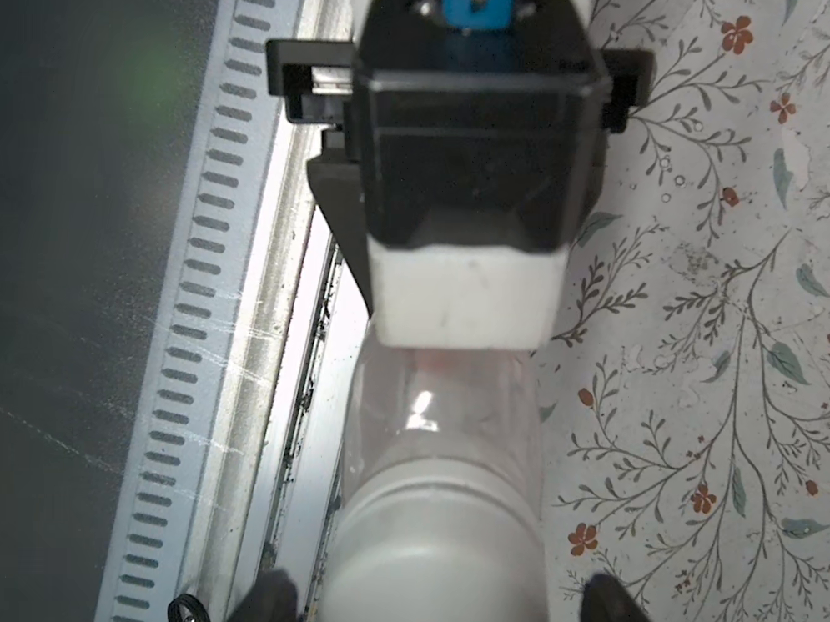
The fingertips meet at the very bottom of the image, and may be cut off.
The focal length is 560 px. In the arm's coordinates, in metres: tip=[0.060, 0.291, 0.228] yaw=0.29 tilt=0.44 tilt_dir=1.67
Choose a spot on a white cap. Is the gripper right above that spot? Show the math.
White cap: pixel (430, 604)
Where the gripper would land: (441, 610)
Gap right in the picture ~ -0.002 m
Gap up in the picture ~ 0.006 m
Picture right, in the arm's axes = (cos(yaw), sin(yaw)) = (cos(0.29), sin(0.29)) = (0.958, 0.286)
Picture up, in the arm's axes = (-sin(yaw), cos(yaw)) = (-0.286, 0.958)
Move = gap right * picture right + gap up * picture up = -0.002 * (0.958, 0.286) + 0.006 * (-0.286, 0.958) = (-0.004, 0.005) m
New position = tip + move = (0.060, 0.291) + (-0.004, 0.005) = (0.056, 0.296) m
Length of the move = sqrt((-0.004)**2 + 0.005**2) = 0.006 m
Lined up (within 0.02 m)? 0.006 < 0.02, so yes
